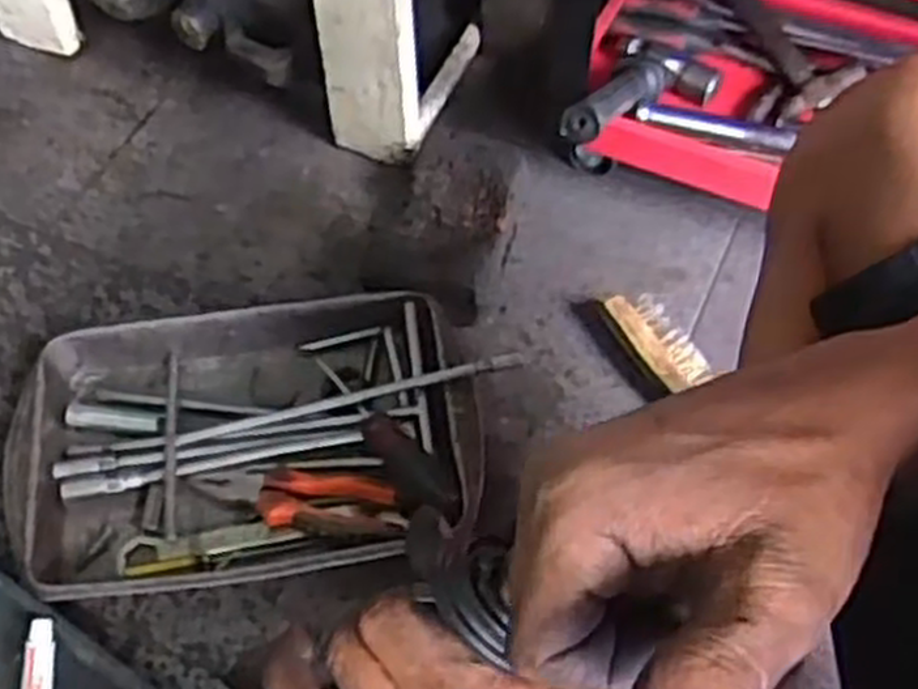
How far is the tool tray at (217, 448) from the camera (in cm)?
83.1
